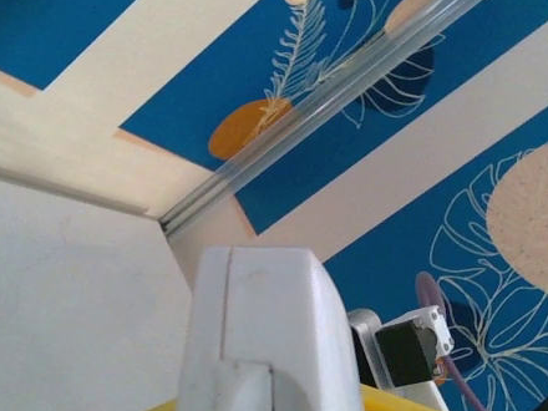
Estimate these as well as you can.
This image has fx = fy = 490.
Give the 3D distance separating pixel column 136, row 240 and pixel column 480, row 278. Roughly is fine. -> about 54cm
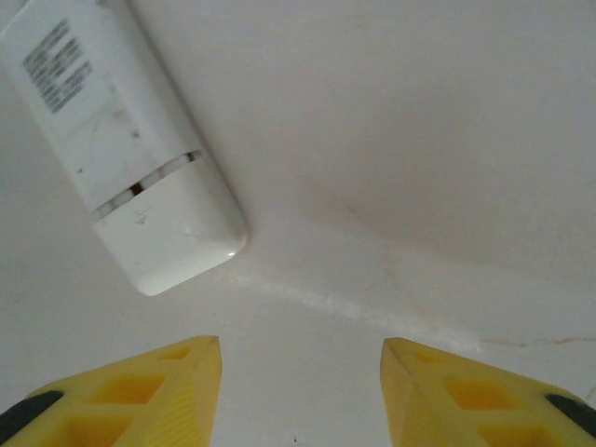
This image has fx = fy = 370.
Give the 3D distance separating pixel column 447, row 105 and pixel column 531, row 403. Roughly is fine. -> about 8cm
